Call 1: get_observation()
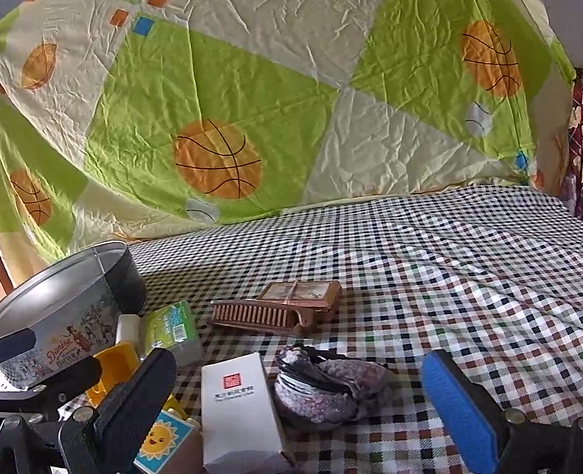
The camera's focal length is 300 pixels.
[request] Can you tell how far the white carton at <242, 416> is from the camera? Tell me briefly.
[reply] Looks like 13.3 centimetres.
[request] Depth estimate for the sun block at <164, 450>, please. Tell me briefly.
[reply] Maybe 11.0 centimetres.
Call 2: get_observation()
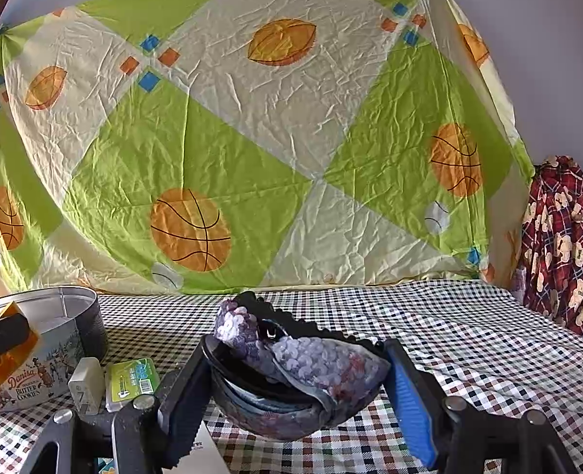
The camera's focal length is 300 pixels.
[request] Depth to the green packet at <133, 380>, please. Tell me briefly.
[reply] Estimated at 20.9 centimetres.
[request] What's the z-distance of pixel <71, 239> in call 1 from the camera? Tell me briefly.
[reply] Looks like 57.0 centimetres.
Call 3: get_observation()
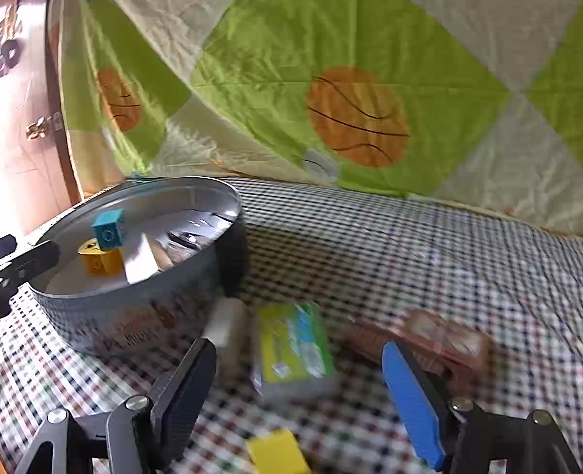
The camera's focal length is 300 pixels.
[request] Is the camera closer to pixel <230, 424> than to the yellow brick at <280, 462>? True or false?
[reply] False
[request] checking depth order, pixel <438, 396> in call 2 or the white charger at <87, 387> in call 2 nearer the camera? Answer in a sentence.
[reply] That's pixel <438, 396> in call 2.
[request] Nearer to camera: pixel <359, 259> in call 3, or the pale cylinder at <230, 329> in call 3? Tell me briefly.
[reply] Going with the pale cylinder at <230, 329> in call 3.
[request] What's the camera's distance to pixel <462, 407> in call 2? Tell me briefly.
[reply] Maybe 6.0 centimetres.
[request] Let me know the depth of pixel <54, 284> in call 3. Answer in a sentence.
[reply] Its depth is about 27.5 centimetres.
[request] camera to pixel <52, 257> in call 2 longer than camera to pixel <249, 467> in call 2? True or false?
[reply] True
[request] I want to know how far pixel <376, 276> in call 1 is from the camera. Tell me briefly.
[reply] Looks like 28.9 centimetres.
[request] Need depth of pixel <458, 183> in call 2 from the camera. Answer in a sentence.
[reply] It's about 54.3 centimetres away.
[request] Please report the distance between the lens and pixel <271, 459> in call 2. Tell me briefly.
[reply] Somewhere near 15.6 centimetres.
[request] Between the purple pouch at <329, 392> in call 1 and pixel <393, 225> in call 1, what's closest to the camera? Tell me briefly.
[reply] The purple pouch at <329, 392> in call 1, it seems.
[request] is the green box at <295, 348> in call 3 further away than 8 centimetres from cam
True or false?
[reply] True
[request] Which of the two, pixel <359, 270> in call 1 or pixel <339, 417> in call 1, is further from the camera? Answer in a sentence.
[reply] Pixel <359, 270> in call 1 lies farther out.
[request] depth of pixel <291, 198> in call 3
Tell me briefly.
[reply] About 47.5 centimetres.
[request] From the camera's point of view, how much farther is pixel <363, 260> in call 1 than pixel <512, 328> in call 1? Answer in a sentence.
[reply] Pixel <363, 260> in call 1 is farther by 15.1 centimetres.
